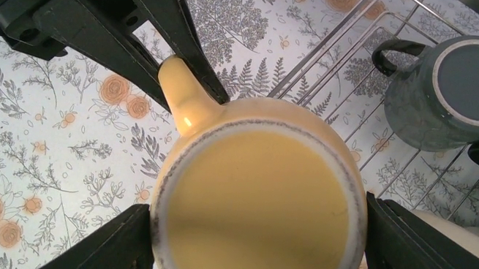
**Seen from the wrist camera, is moving the dark grey cup seen at <457, 100> toward the yellow cup seen at <259, 213> a move to the right or to the left?**
left

**For the dark grey cup seen at <457, 100> to reach the yellow cup seen at <259, 213>, which depth direction relative to the camera is needed: farther or closer?**
closer

**Toward the dark grey cup seen at <457, 100> in the image: is the yellow cup seen at <259, 213> moved up or down?**
up

